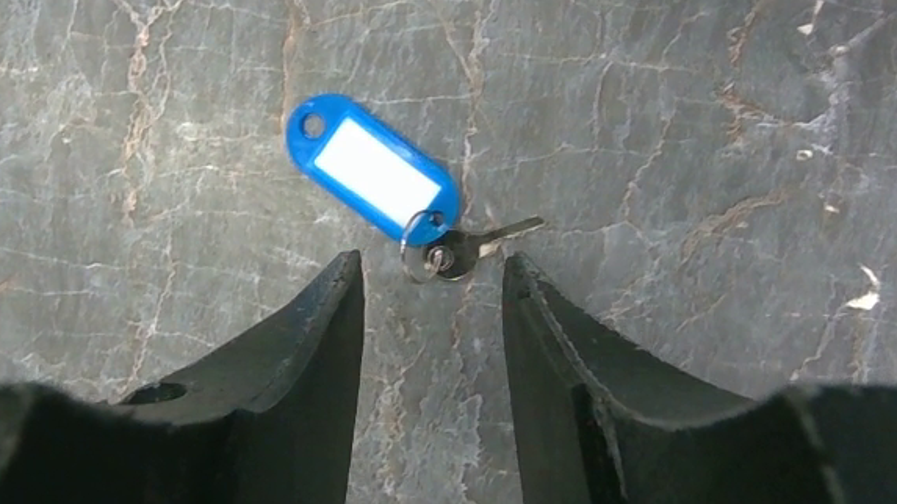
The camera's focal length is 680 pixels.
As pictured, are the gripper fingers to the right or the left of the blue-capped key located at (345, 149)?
right
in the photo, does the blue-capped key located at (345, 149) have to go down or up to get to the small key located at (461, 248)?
down
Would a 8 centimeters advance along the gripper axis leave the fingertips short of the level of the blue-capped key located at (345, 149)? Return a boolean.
false
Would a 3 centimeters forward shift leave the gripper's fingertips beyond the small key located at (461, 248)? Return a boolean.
true
